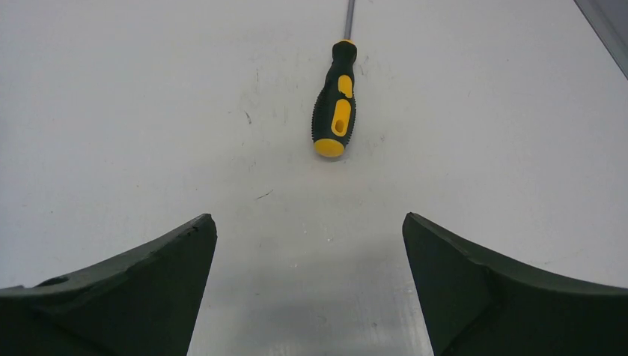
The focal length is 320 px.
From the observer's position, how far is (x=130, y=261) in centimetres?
8.9

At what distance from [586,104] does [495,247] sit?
138 mm

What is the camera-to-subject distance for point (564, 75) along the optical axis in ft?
0.827

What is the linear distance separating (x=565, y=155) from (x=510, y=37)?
113 millimetres

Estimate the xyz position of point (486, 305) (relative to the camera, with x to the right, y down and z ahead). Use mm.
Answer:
(43, 32, 80)

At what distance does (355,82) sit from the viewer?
0.264 metres

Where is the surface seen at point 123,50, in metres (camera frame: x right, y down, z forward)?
(-0.178, -0.118, 0.299)

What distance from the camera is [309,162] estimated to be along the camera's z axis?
237mm

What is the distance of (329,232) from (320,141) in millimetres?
61

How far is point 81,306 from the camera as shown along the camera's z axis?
0.204 ft

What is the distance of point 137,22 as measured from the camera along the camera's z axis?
12.28 inches

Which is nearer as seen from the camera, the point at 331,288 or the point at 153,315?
the point at 153,315

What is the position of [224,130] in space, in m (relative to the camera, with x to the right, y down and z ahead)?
(-0.071, -0.037, 0.254)

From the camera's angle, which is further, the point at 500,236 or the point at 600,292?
the point at 500,236

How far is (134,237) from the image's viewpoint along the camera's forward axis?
223 mm

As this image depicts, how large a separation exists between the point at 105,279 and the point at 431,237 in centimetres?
10.0

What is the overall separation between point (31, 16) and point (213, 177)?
0.284 m

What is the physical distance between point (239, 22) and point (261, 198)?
0.178 meters

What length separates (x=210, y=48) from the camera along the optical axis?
291mm

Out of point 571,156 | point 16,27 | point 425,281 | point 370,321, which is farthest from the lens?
point 16,27

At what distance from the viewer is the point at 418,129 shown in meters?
0.242

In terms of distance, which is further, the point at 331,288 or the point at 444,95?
the point at 444,95

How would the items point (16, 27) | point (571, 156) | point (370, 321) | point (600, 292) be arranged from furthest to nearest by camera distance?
point (16, 27)
point (571, 156)
point (370, 321)
point (600, 292)
